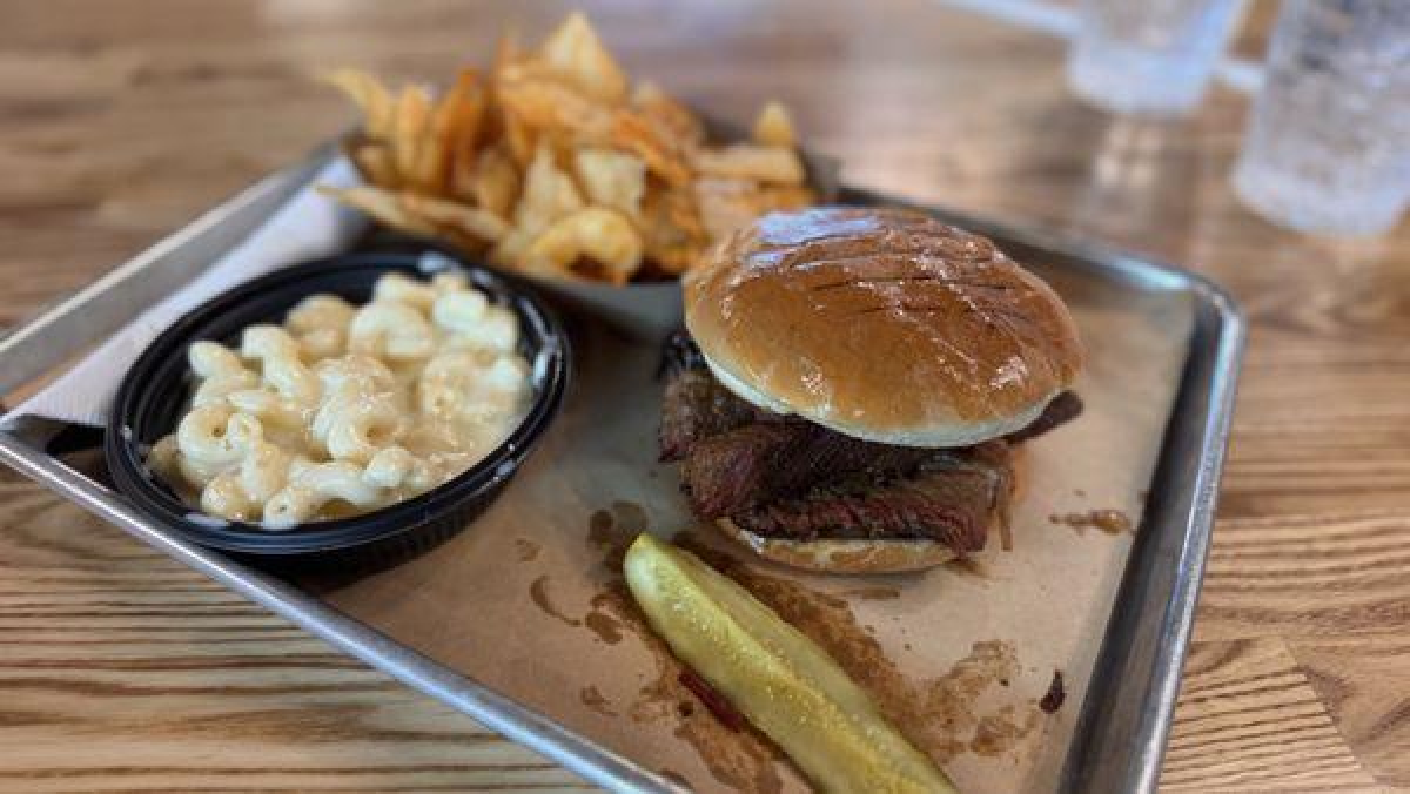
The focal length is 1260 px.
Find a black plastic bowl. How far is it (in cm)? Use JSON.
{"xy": [339, 536], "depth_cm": 30.1}
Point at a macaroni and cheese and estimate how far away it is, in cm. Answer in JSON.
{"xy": [346, 405], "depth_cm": 32.5}
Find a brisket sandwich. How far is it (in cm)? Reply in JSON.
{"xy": [863, 386], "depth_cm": 30.7}
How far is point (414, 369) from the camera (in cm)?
35.3
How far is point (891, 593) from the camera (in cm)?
33.3
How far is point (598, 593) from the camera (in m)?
0.33
